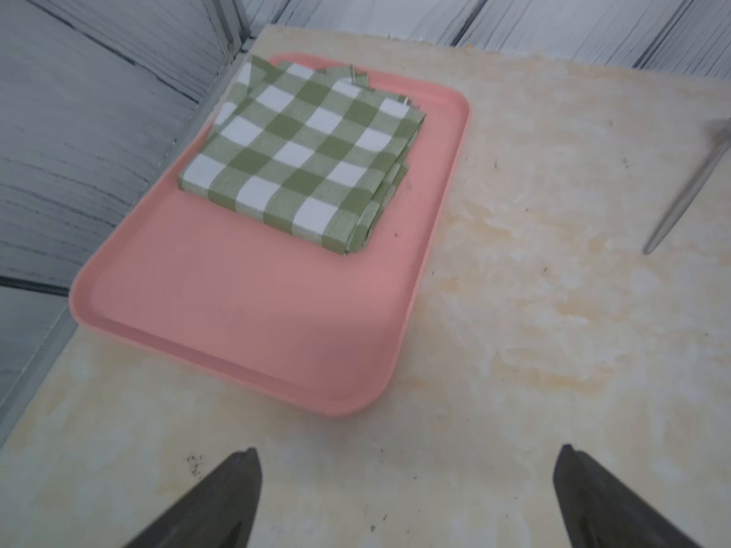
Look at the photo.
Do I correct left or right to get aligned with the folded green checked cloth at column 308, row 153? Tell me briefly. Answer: Left, that's it.
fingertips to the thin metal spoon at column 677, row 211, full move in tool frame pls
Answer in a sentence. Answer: Shift 239mm to the right, 11mm up and 197mm forward.
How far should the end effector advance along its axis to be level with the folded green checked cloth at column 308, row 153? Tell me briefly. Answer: Looks like 206mm.
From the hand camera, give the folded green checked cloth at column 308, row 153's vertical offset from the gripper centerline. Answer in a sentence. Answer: Nudge it 54mm up.
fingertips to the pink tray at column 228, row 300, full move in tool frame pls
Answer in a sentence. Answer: In the end effector's own frame, reaching the pink tray at column 228, row 300 takes a move of 110mm to the left, 23mm down and 119mm forward.
